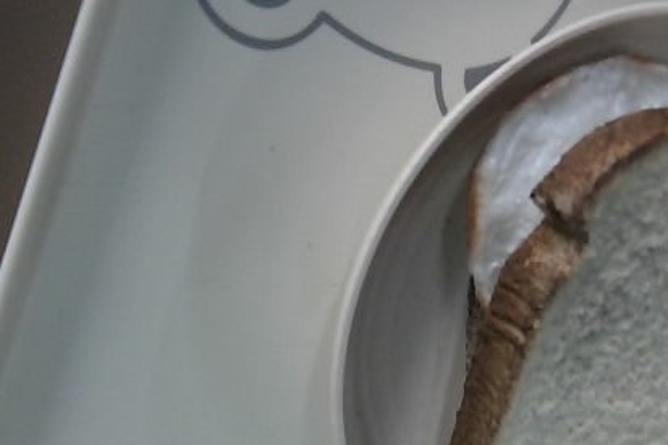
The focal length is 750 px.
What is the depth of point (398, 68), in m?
0.207
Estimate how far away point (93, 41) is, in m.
0.170
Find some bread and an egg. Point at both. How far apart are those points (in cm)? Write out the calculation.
Bread: pixel (639, 317), depth ≈ 20.7 cm
Egg: pixel (607, 89), depth ≈ 20.7 cm
Offset across the image ≈ 6.4 cm
Depth offset = 20.7 − 20.7 = 0.0 cm
Straight-line distance = √(offset across the image² + depth offset²) = √(6.4² + 0.0²) = 6.4 cm
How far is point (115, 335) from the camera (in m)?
0.195
